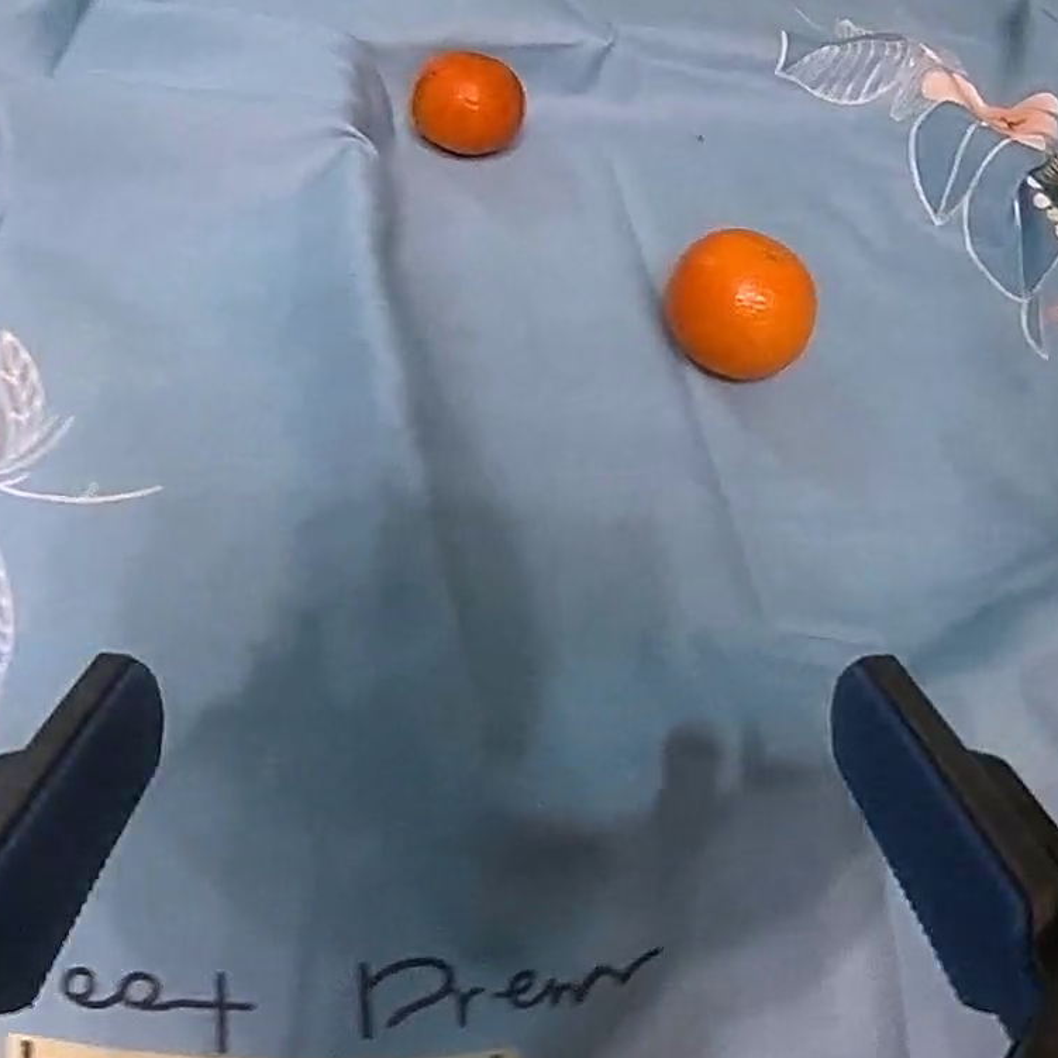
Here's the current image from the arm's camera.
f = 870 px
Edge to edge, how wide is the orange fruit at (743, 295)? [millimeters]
46 mm
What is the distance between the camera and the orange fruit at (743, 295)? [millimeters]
240 mm
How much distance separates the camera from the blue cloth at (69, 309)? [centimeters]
24.0 cm
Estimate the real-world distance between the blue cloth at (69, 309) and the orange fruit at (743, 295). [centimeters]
20.2 cm
